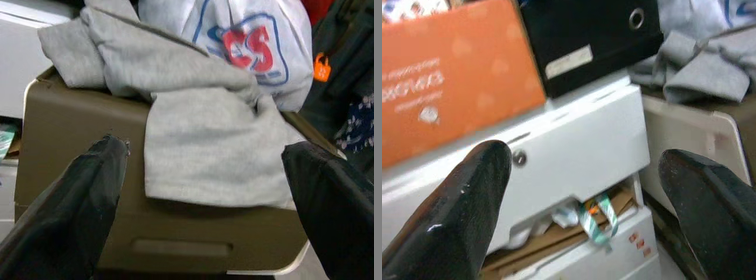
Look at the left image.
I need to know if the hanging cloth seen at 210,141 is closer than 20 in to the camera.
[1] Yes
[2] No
1

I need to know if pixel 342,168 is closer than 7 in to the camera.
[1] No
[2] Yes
2

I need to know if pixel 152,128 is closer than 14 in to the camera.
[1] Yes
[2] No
1

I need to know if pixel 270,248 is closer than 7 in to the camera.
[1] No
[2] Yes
1

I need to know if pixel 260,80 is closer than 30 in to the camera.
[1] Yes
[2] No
1

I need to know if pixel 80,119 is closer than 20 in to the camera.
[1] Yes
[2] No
1

